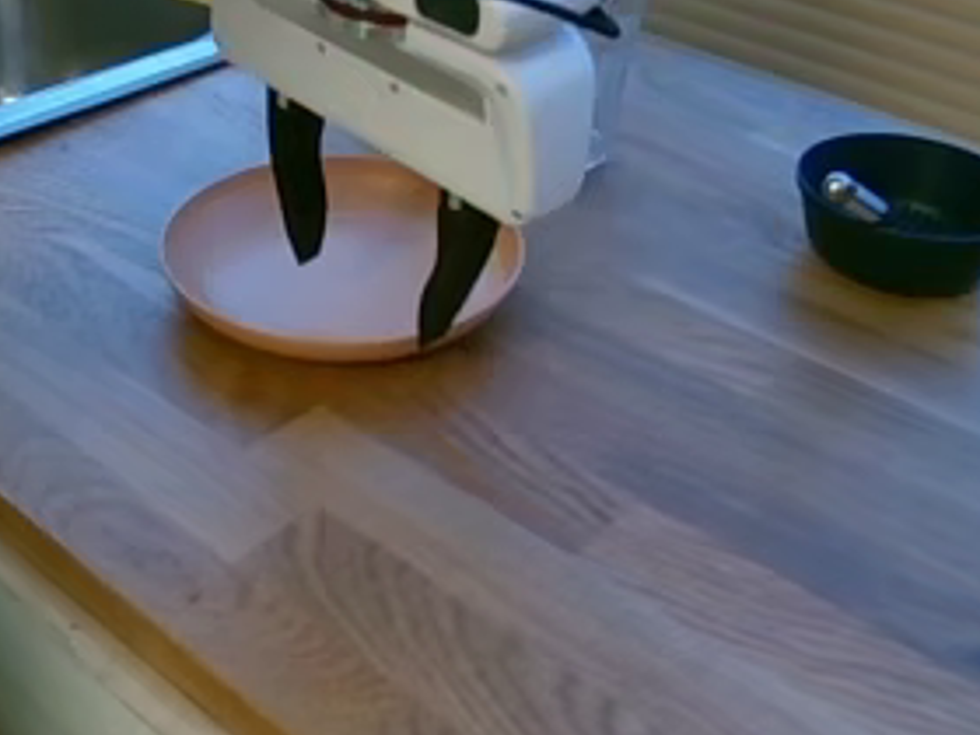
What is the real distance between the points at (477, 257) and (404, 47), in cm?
10.5
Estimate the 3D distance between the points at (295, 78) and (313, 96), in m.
0.01
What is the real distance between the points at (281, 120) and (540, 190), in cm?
16.1
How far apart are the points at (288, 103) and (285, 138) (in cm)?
2.0
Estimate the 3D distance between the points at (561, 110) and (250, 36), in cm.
17.0
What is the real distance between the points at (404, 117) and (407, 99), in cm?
0.9
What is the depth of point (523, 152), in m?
0.52
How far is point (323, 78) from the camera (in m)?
0.60
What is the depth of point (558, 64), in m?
0.52
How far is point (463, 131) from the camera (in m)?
0.55
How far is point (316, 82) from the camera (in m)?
0.61
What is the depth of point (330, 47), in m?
0.59
